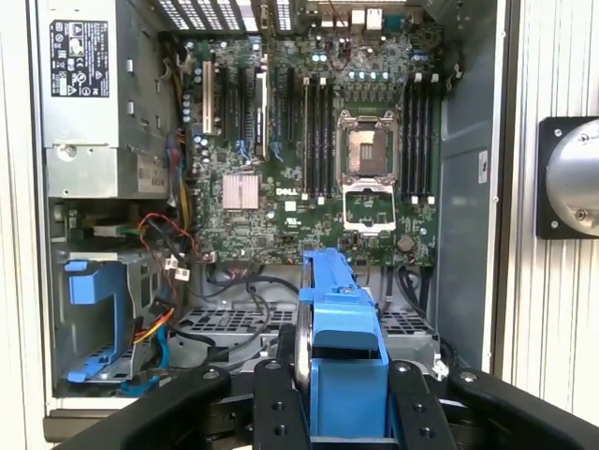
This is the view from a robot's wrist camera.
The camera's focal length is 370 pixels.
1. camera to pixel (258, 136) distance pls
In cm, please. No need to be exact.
39 centimeters.
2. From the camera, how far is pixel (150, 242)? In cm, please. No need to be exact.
40 centimeters.
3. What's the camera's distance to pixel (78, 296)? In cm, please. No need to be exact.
34 centimeters.
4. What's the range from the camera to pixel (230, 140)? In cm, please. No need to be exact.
47 centimeters.
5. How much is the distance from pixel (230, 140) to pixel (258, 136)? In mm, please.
86 millimeters.
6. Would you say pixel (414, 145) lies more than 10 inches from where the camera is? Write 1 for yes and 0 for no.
1
